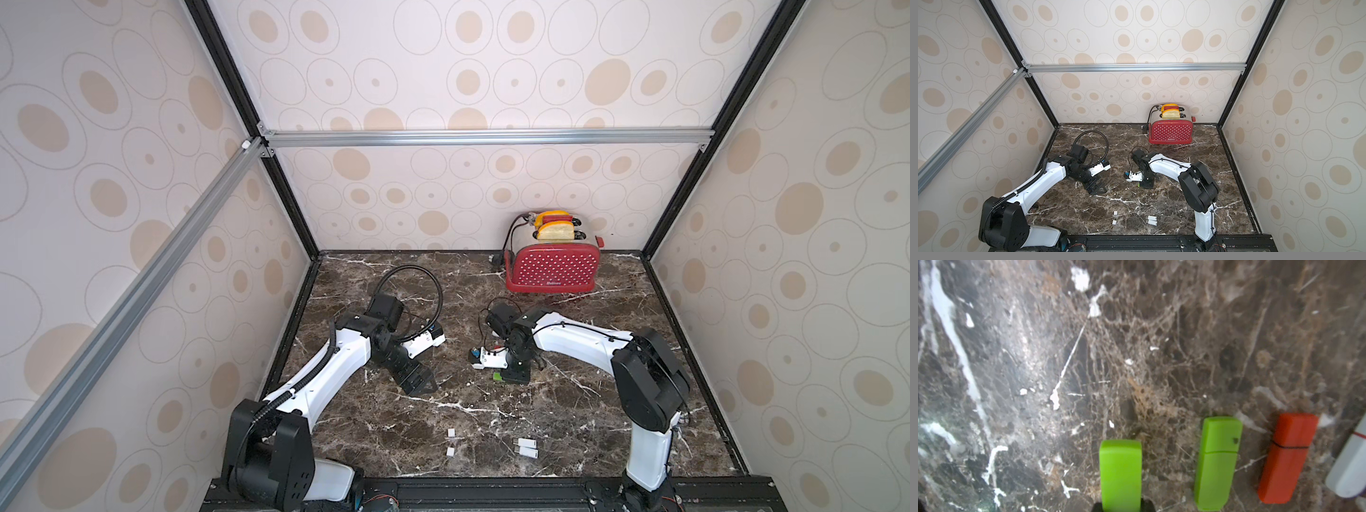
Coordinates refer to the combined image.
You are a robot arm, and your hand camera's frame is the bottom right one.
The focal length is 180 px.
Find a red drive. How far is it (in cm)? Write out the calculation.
Location: (1287, 457)
Opposite edges: (1274, 503), (1300, 413)
Size in the image = √((1300 − 1274)² + (503 − 413)²) = 94 px
True size ≈ 5.5 cm
Distance from the camera = focal length × true size ÷ size in the image = 180 × 5.5 ÷ 94 = 10.5 cm
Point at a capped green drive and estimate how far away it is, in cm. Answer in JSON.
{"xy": [1216, 463], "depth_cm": 10.2}
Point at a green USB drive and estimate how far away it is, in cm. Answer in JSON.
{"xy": [1121, 471], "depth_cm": 7.6}
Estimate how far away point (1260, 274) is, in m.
0.080
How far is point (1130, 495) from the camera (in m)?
0.081
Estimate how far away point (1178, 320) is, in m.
0.087
